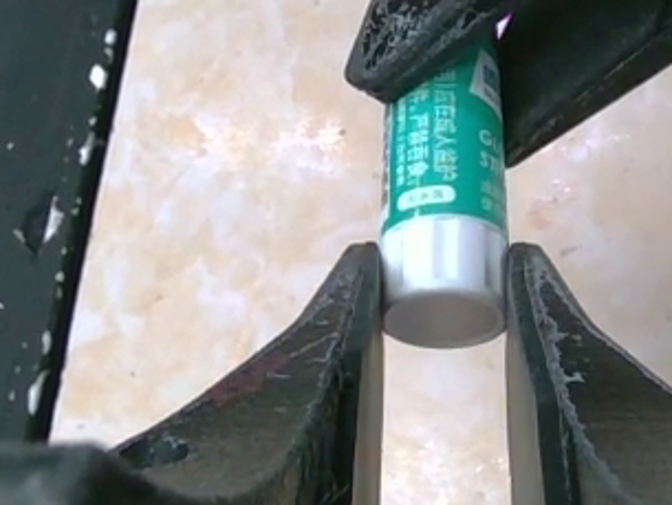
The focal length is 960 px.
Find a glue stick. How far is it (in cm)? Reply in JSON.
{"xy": [441, 230], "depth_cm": 13.5}
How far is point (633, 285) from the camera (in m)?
0.321
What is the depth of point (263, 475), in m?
0.067
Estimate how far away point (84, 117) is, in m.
0.376
